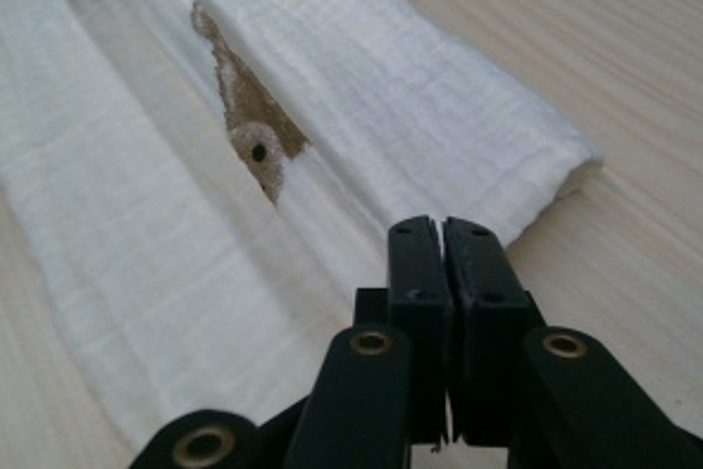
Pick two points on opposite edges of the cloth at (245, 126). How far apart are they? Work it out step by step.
Real size ~ 16.4 cm
Edge pixels: (19, 220), (453, 41)
Size in the image = sqrt((453 - 19)**2 + (220 - 41)**2) = 469 px
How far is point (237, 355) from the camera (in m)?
0.149
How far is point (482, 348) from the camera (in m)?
0.073
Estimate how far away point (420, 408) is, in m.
0.076
